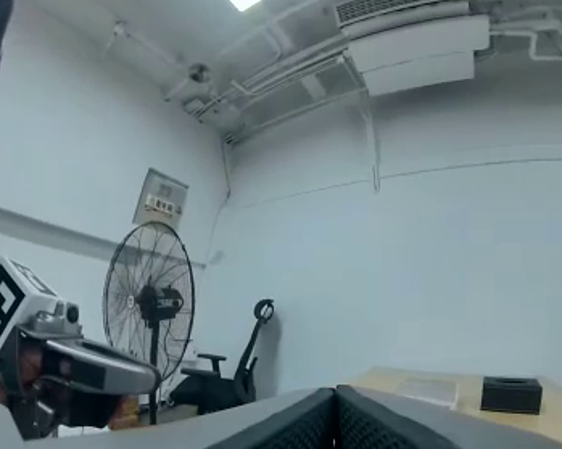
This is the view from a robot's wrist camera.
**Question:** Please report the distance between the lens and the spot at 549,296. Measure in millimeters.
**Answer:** 778 mm

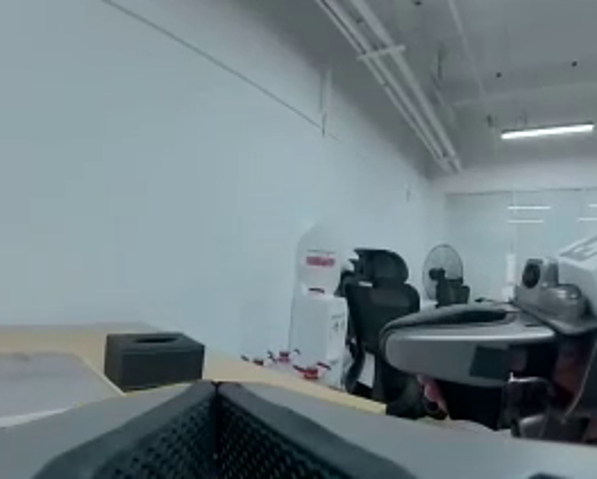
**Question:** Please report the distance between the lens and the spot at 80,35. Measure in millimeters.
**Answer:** 1029 mm

